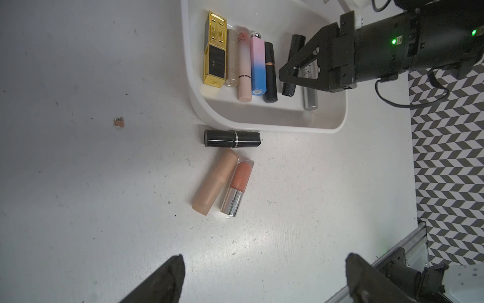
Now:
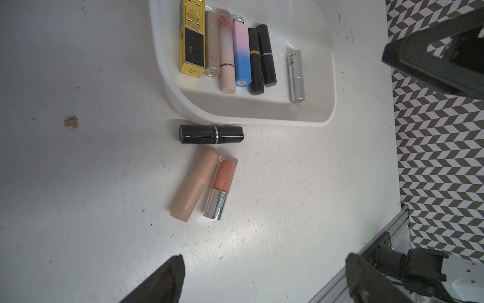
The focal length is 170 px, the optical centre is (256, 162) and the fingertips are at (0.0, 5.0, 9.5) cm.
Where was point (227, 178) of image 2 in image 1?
[243, 179]
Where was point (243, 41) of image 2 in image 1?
[259, 54]
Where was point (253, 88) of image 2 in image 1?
[268, 97]
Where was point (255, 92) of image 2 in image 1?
[269, 100]
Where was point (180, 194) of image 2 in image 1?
[202, 190]
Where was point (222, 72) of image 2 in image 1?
[239, 82]
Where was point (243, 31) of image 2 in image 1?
[260, 45]
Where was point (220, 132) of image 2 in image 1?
[239, 137]
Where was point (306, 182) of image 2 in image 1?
[317, 189]
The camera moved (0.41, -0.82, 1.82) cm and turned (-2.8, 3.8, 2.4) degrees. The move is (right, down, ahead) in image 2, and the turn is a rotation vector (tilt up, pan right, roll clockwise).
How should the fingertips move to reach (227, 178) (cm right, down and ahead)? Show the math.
Same point in image 1: (243, 179)
Lens distortion: small
Without the rotation = (243, 179) rotated by (2.8, -3.8, -2.4) degrees = (232, 172)
Parallax in y = 172 - 178 = -6 px, too small to triangulate
Depth by eye ≈ 21.7 cm
Right of the camera = (x - centre x) * depth / focal length = (227 - 256) * 21.7 / 170 = -3.7 cm
Down from the camera = (y - centre y) * depth / focal length = (178 - 162) * 21.7 / 170 = 2.0 cm
From the fingertips = (right, down, depth) - fingertips = (-3.7, 2.0, 21.7) - (0.0, 5.0, 9.5) = (-3.7, -3.0, 12.2) cm
Between the fingers? no
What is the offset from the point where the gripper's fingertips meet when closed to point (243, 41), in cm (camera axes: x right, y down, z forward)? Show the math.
Same point in image 1: (259, 54)
Lens distortion: small
Without the rotation = (259, 54) rotated by (2.8, -3.8, -2.4) degrees = (243, 42)
Parallax in y = 42 - 41 = 1 px, too small to triangulate
Depth by eye ≈ 23.5 cm
Right of the camera ≈ -1.8 cm
Down from the camera ≈ -15.8 cm
From the fingertips = (right, down, depth) - fingertips = (-1.8, -15.8, 23.5) - (0.0, 5.0, 9.5) = (-1.8, -20.8, 14.0) cm
Between the fingers? no
